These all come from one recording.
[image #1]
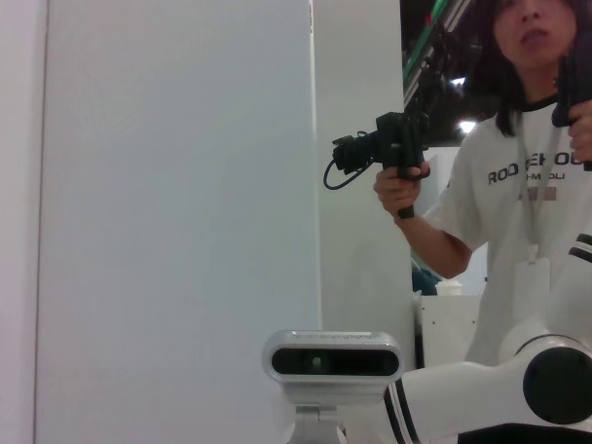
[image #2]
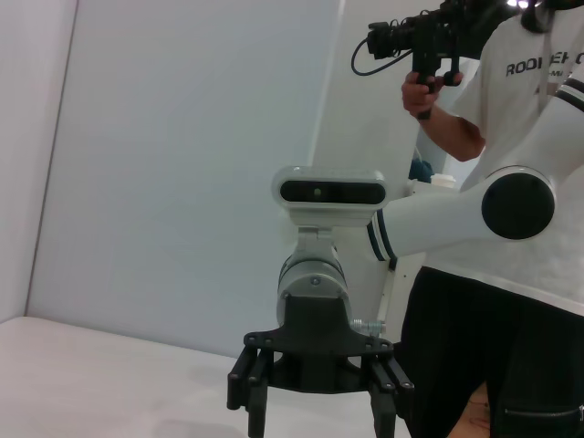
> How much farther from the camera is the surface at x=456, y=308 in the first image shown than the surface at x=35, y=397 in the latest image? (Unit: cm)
125.2 cm
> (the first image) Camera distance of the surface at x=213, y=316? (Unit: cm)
81.3 cm
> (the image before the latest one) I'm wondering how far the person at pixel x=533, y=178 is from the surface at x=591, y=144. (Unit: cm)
26.3 cm
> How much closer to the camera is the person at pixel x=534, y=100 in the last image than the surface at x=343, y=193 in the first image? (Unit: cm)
103.6 cm
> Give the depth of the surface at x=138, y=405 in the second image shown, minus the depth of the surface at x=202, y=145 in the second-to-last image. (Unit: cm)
-19.2 cm
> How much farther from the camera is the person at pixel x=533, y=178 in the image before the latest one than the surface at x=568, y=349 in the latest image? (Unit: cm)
13.9 cm
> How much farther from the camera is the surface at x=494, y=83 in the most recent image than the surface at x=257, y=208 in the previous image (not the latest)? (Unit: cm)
25.6 cm
